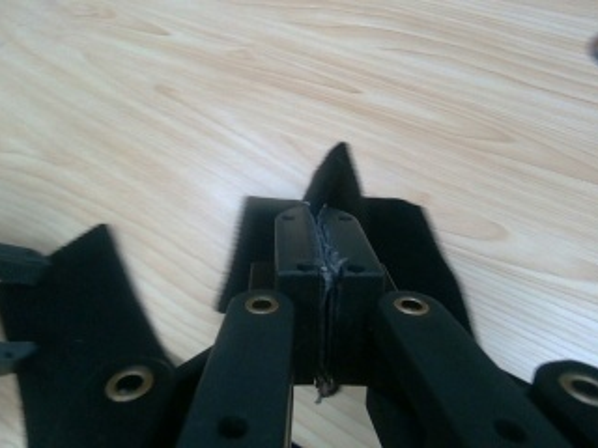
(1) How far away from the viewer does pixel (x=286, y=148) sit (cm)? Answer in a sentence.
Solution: Looking through the camera, pixel (x=286, y=148) is about 26.5 centimeters away.
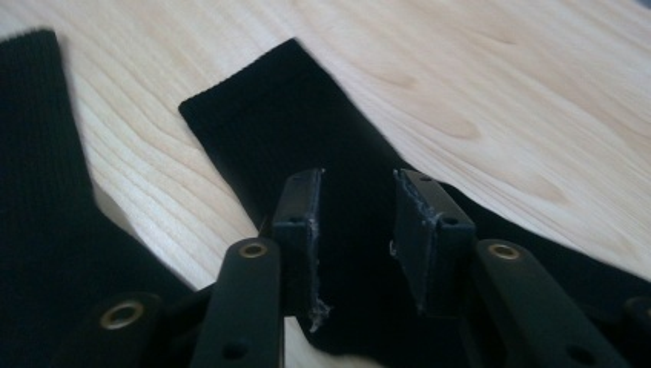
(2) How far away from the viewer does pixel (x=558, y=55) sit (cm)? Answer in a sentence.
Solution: Looking through the camera, pixel (x=558, y=55) is about 18.6 centimeters away.
